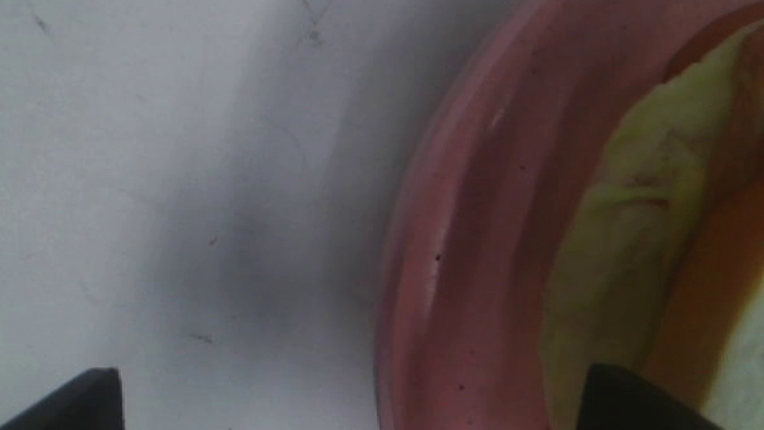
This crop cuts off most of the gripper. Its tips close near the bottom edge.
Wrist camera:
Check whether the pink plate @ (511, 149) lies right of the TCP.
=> Yes.
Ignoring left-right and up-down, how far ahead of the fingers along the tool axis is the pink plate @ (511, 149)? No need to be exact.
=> 6 centimetres.
